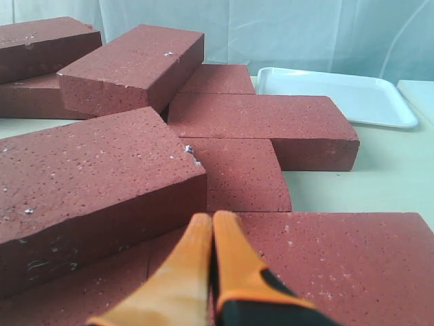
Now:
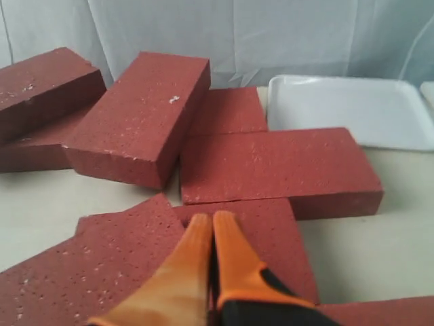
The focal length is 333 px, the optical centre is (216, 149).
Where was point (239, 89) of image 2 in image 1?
[230, 66]
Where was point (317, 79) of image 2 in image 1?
[303, 72]
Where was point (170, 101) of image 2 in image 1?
[165, 54]
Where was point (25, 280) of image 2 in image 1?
[7, 152]
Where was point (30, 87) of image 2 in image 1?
[32, 36]
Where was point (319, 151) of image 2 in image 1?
[301, 110]
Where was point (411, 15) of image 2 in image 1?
[389, 20]
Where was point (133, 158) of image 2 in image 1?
[125, 86]
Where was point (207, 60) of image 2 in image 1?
[202, 33]
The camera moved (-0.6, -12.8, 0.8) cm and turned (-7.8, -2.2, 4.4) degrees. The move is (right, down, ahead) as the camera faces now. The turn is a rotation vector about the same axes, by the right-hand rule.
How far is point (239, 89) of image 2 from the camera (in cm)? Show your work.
Match in image 1: (230, 66)
Lens distortion: small
With the camera's turn undone = (230, 66) rotated by (7.8, 2.2, -4.4) degrees = (235, 14)
Parallax in y = 14 - 89 = -75 px
Pixels from centre = 14 - 149 = -135 px
Depth = (focal length × move down - pixels from centre × move ahead) / parallax = (333 × (-12.8) - (-135) × 0.8) / (-75) = (-4262.4 - (-108)) / (-75) = -4154.4 / (-75) = 55.4 cm
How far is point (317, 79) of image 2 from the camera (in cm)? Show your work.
Match in image 1: (303, 72)
Lens distortion: small
With the camera's turn undone = (303, 72) rotated by (7.8, 2.2, -4.4) degrees = (313, 14)
Parallax in y = 14 - 79 = -65 px
Pixels from centre = 14 - 149 = -135 px
Depth = (focal length × move down - pixels from centre × move ahead) / parallax = (333 × (-12.8) - (-135) × 0.8) / (-65) = (-4262.4 - (-108)) / (-65) = -4154.4 / (-65) = 63.9 cm
